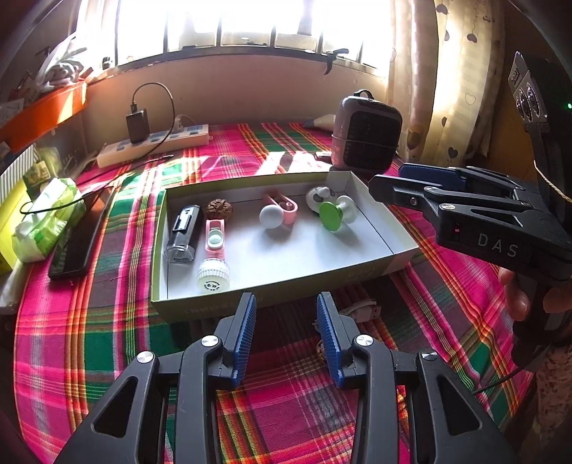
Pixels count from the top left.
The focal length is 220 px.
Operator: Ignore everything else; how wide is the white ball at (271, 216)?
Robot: 25 mm
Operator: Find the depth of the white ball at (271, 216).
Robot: 226 mm
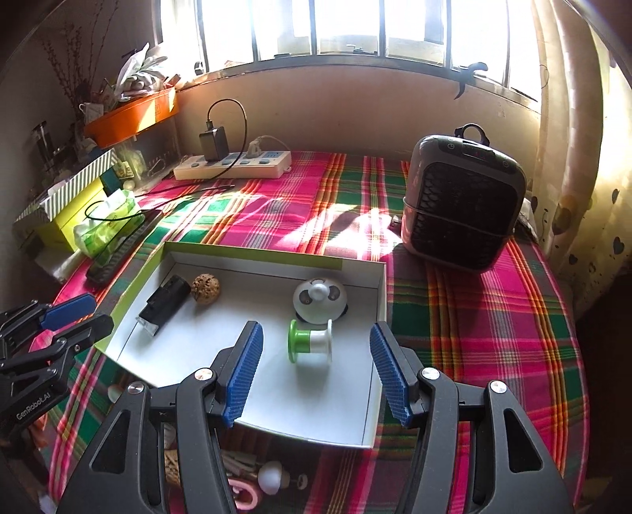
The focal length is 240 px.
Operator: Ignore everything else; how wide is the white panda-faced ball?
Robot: 45 mm
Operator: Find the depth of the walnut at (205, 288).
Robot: 209 mm
